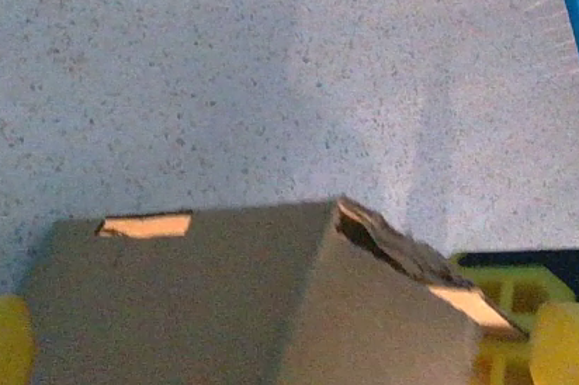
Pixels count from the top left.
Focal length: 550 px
alignment move for the box at (242, 340) in m?

Left: 0.007 m, down: 0.007 m.

